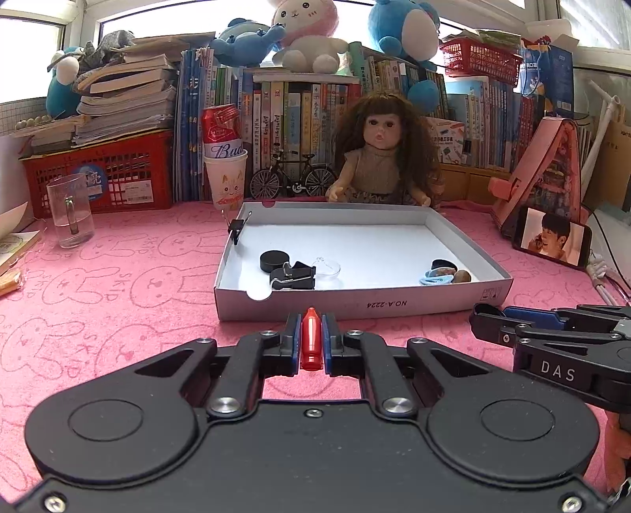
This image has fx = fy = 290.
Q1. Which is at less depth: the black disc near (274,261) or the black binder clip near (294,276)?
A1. the black binder clip

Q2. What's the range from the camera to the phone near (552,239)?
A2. about 0.386 m

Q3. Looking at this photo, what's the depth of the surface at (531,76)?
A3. about 0.544 m

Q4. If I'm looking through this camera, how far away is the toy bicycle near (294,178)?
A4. about 0.568 m

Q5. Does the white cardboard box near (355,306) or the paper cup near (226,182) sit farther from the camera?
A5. the paper cup

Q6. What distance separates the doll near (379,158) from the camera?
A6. about 0.483 m

